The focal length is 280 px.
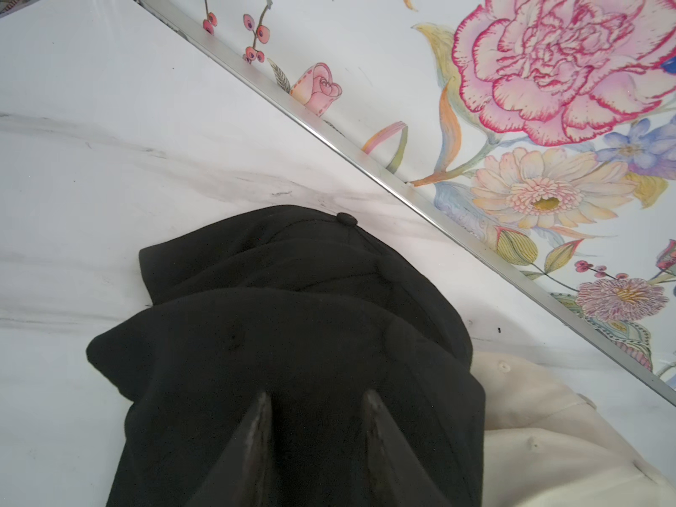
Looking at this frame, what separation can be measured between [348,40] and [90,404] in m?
0.344

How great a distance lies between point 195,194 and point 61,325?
12.5cm

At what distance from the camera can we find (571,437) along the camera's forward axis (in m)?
0.195

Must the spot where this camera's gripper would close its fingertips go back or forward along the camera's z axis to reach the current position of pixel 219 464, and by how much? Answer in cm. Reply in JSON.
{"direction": "back", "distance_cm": 3.1}

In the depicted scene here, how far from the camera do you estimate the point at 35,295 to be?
0.173m

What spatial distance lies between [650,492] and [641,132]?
24.6 centimetres

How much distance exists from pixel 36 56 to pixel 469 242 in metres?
0.468

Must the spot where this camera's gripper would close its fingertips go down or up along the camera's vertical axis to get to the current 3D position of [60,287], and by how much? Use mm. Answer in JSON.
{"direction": "up", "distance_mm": 27}

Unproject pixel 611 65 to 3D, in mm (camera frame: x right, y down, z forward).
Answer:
(206, -134, 227)

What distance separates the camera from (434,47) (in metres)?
0.255

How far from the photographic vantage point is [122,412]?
0.175 meters

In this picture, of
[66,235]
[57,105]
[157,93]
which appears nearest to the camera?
[66,235]

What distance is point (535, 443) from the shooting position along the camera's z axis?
0.192 metres

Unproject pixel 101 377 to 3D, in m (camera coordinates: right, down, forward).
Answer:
(-0.153, 0.075, 0.175)

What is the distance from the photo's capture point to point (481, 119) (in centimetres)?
28.6

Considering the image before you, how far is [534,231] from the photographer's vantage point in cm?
35.9

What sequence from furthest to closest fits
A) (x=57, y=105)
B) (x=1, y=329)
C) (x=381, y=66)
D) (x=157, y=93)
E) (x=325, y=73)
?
(x=325, y=73)
(x=381, y=66)
(x=157, y=93)
(x=57, y=105)
(x=1, y=329)

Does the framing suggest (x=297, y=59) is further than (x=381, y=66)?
Yes

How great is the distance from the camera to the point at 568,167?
292mm

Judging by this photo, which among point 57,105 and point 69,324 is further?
point 57,105

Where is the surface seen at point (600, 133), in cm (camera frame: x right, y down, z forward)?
(22.8, -9.9, 26.2)

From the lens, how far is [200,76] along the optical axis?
27.4 cm

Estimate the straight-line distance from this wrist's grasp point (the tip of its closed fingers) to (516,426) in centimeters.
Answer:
17.8

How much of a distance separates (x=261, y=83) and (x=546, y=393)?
38.3 cm

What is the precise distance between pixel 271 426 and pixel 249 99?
293 mm

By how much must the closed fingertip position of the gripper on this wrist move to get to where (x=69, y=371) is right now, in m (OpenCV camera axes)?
(-0.163, 0.021, 0.074)
